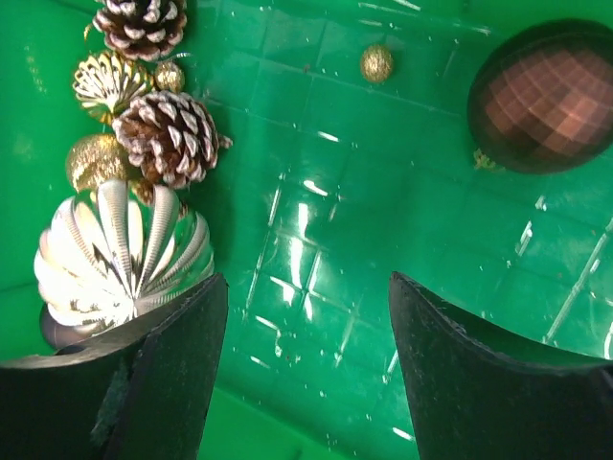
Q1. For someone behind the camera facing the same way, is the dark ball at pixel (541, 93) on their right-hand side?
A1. yes

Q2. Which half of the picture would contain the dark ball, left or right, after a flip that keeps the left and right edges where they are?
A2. right

